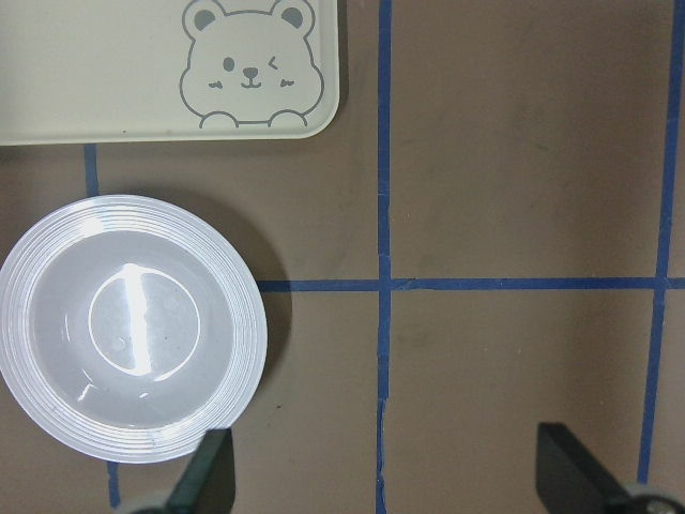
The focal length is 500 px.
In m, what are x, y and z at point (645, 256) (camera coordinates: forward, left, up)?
(0.422, -0.256, 0.001)

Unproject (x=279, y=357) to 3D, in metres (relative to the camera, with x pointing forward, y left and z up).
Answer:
(0.435, 0.057, -0.087)

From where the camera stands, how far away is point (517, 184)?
413 mm

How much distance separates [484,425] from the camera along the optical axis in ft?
1.456

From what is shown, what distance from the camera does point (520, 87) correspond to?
1.318 ft

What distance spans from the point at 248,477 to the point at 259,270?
0.626 feet

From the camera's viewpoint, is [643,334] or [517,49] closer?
[517,49]

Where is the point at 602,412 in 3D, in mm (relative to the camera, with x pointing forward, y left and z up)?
(442, -229, -139)

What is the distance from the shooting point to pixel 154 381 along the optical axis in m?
0.431

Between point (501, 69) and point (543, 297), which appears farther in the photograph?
point (543, 297)

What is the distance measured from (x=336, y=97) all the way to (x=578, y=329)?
284 millimetres

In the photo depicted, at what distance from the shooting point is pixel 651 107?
40.3 centimetres

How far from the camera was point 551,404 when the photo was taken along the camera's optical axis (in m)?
0.441

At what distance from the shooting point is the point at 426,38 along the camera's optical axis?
1.300ft

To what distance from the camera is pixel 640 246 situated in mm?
420

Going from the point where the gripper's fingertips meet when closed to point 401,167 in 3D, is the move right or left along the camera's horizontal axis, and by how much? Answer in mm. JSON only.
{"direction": "right", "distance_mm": 35}

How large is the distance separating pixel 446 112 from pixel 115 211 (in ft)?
0.900

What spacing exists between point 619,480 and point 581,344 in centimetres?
13.7

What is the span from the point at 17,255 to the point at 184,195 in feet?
0.444

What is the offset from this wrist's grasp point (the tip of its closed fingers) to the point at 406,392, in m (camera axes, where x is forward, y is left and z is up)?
(0.279, -0.042, -0.062)

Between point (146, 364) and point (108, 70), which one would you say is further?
point (146, 364)

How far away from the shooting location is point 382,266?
16.67 inches

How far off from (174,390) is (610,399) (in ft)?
1.252

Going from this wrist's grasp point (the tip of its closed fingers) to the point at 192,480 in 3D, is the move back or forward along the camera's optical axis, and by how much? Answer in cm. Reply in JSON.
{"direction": "back", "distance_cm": 4.3}

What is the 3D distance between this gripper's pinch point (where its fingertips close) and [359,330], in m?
0.271
